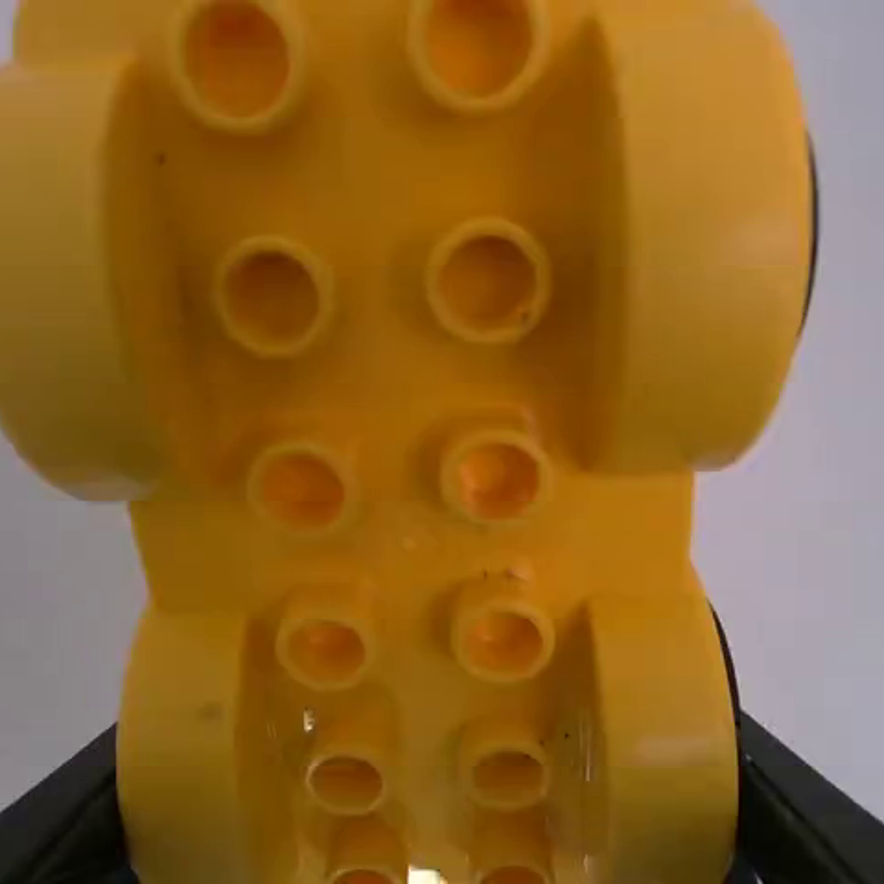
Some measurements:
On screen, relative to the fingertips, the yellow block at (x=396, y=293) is higher.
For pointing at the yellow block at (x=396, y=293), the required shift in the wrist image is up.
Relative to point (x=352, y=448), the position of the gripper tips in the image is lower.
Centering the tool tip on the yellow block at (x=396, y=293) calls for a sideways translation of 0.3 centimetres left.
